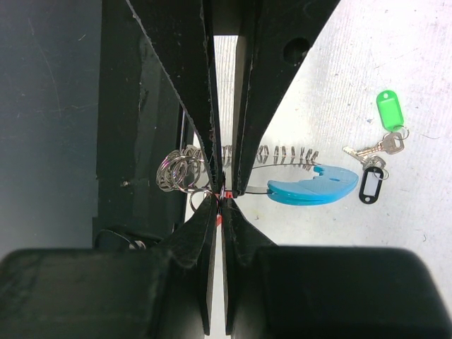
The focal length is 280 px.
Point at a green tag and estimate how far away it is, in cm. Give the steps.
Position in the image: (391, 116)
Opposite edges: (384, 91), (395, 131)
Size in the image = sqrt((395 - 384)^2 + (131 - 91)^2) = 41 px
Real size ≈ 4.8 cm
Distance = focal length * real size / size in the image = 280 * 4.8 / 41 = 32.8 cm
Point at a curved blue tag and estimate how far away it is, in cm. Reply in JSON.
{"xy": [289, 193], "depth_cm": 14.5}
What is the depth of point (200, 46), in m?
0.080
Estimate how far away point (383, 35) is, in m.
0.317
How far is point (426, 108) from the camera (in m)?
0.318
